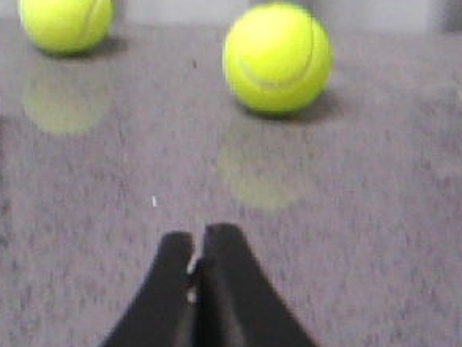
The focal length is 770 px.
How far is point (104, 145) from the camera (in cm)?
43.1
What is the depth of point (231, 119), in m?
0.478
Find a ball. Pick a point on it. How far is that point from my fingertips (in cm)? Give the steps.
Where the fingertips would meet: at (220, 288), depth ≈ 11.7 cm
Ball: at (276, 49), depth ≈ 46.1 cm
Ahead = object depth − fingertip depth = 46.1 − 11.7 = 34.4 cm
Right of the fingertips ≈ 4.3 cm
Down from the fingertips ≈ -4.7 cm
Straight-line distance = √(ahead² + right² + down²) = √(34.4² + 4.3² + (-4.7)²) = 35.0 cm
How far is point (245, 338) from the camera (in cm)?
8.1
